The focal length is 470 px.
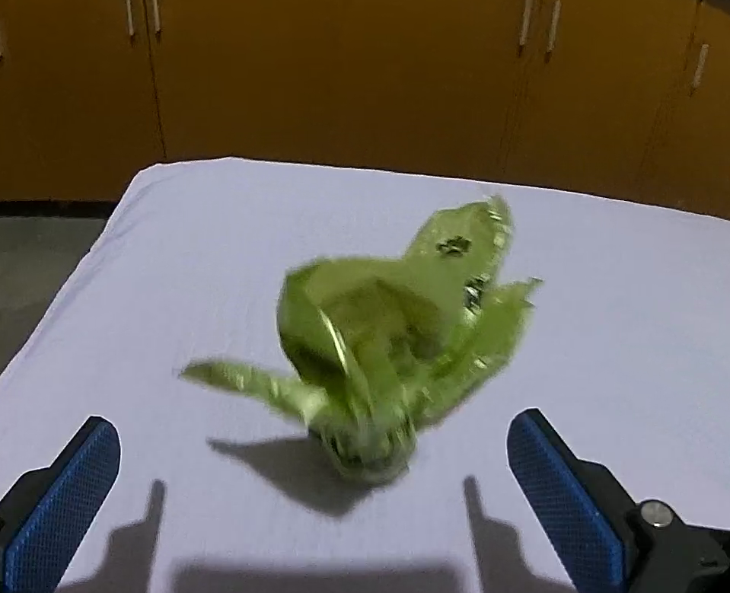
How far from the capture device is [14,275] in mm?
940

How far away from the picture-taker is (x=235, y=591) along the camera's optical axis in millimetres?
120

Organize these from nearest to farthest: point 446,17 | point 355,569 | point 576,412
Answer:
point 355,569
point 576,412
point 446,17

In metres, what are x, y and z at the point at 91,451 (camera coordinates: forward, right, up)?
(0.088, -0.061, -0.036)

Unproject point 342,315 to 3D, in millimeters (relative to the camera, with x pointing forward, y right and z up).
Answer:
(94, -4, -4)

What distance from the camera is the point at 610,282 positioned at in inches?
9.51

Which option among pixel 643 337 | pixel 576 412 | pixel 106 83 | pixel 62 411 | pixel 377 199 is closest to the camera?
pixel 62 411

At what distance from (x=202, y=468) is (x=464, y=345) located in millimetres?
107

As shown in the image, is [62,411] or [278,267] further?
[278,267]

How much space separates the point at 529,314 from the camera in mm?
219

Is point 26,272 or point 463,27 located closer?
point 463,27

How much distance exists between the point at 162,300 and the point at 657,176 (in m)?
1.14

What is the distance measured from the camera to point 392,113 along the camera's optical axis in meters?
0.89

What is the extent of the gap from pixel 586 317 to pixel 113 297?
0.768ft

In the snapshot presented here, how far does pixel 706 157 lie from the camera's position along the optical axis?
2.934ft

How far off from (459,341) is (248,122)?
0.87 m

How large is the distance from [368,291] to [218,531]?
98mm

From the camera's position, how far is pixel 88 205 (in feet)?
3.74

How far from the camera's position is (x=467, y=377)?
0.18 meters

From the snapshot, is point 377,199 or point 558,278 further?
point 377,199

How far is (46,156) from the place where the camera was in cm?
93.1

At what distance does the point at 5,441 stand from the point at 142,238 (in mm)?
133

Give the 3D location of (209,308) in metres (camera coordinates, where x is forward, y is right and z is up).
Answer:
(0.204, -0.070, -0.006)
